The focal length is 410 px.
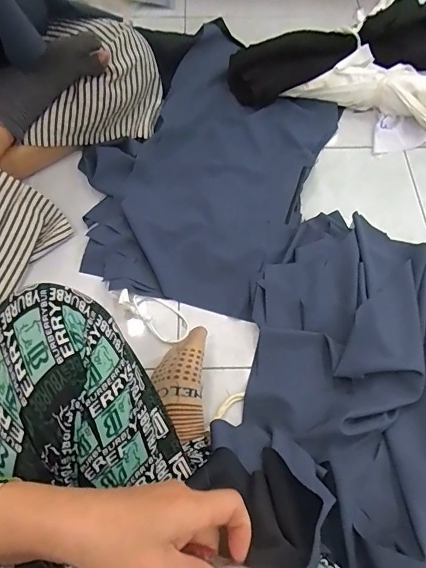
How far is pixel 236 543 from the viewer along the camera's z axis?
0.924 ft

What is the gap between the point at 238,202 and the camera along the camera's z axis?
0.641 metres

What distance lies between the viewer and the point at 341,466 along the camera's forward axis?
47.3cm

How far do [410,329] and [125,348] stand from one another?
362 mm

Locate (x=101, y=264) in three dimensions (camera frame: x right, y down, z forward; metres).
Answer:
(-0.169, -0.030, 0.618)

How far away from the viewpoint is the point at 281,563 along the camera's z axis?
0.291 meters

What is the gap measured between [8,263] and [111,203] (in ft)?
0.580

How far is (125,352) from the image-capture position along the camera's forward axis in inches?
15.88

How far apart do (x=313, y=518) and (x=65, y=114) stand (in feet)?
2.132

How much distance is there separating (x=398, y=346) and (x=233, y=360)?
0.211m

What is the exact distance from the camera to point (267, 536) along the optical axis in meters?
0.312

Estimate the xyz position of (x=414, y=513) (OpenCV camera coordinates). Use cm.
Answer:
(21.7, 24.7, 43.9)

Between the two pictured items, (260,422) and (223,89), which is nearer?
(260,422)

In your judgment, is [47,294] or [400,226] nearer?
[47,294]

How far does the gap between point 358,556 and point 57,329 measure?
389mm

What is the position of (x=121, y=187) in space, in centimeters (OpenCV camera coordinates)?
(-14.5, -15.2, 64.4)

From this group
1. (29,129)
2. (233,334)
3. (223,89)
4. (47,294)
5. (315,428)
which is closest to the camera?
(47,294)

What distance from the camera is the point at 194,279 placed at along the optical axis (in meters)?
0.602

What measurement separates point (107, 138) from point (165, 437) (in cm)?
53.1

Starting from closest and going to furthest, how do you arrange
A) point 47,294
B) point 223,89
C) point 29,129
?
point 47,294 → point 29,129 → point 223,89

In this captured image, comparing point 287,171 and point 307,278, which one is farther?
point 287,171

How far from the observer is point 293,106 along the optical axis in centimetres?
75.2

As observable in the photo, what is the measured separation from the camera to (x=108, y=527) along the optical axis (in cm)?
24.8
